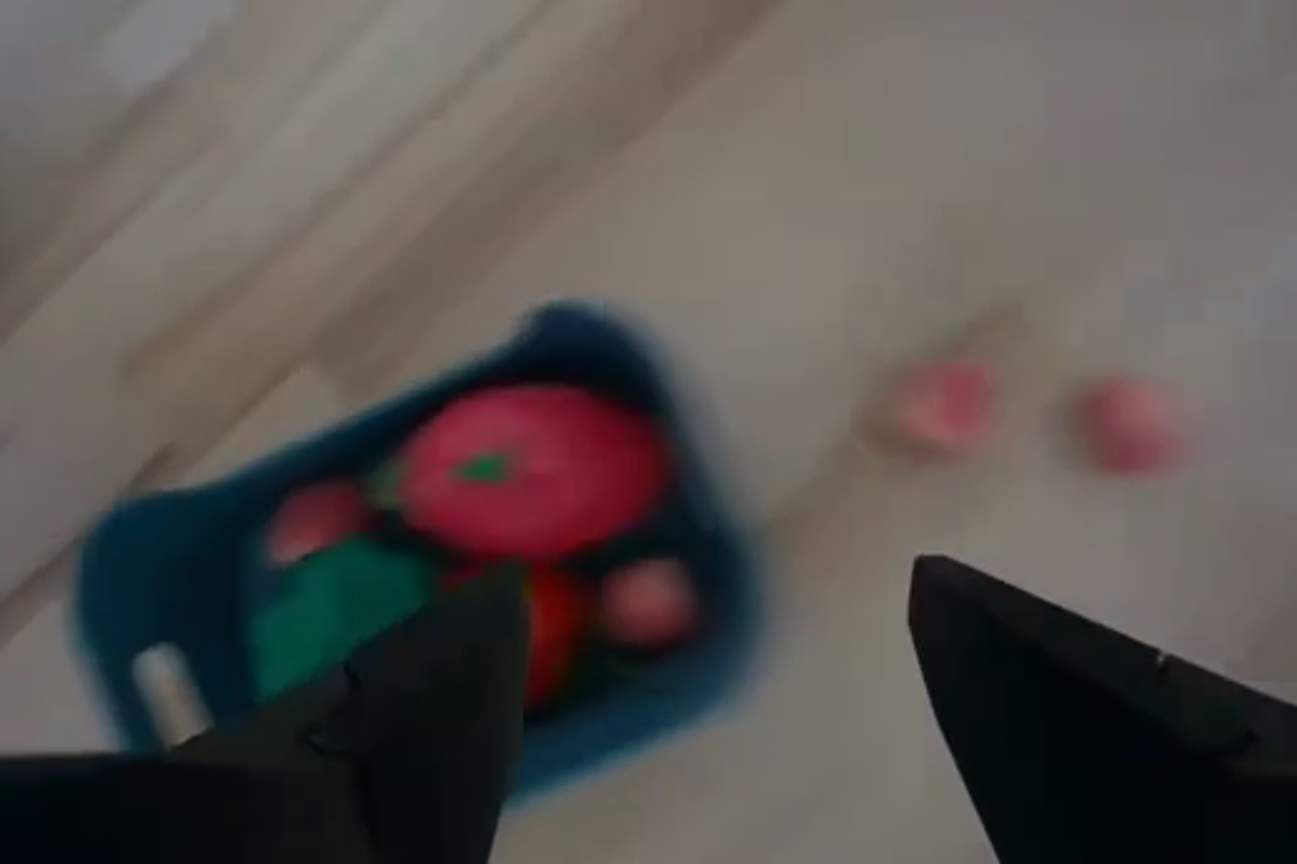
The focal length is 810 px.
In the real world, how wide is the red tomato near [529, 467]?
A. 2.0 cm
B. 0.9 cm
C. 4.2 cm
C.
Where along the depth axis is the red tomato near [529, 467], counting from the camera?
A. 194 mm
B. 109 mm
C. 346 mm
A.
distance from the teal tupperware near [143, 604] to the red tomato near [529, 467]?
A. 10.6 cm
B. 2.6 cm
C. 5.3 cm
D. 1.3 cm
A.
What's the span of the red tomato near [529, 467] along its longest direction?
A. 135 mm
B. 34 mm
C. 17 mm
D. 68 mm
D.
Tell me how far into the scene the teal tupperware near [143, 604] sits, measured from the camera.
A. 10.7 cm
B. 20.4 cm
B.
